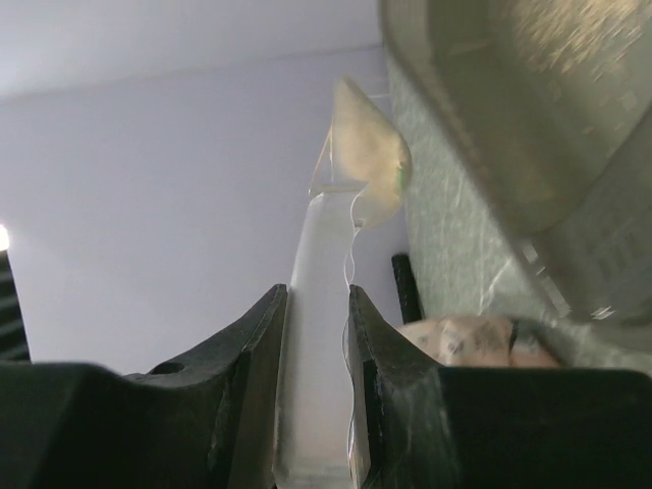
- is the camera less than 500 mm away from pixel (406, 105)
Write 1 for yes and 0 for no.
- 0
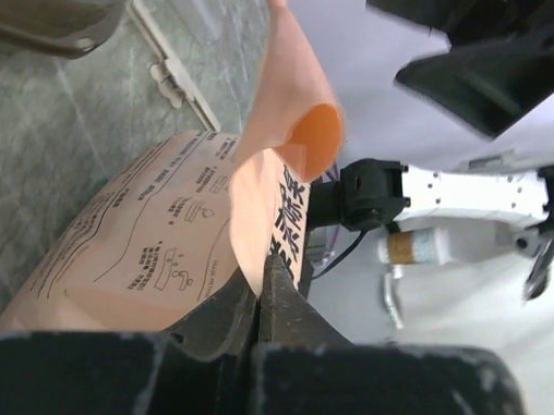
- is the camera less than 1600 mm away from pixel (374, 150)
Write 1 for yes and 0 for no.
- 1
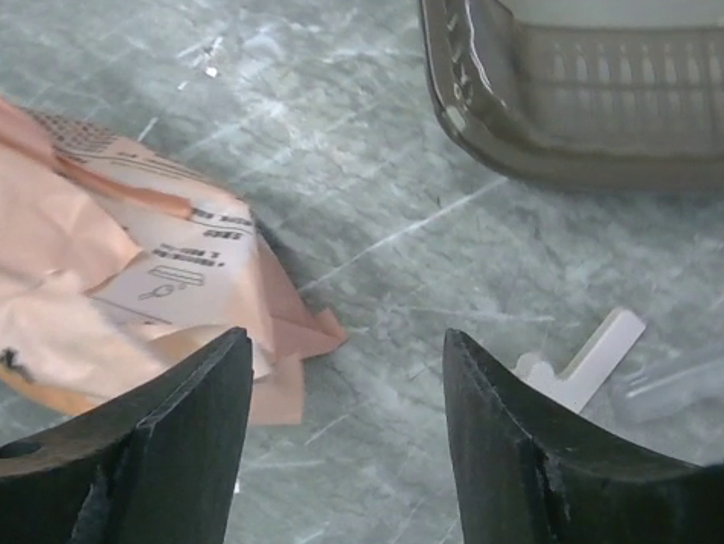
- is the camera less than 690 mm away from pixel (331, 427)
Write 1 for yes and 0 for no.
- 1
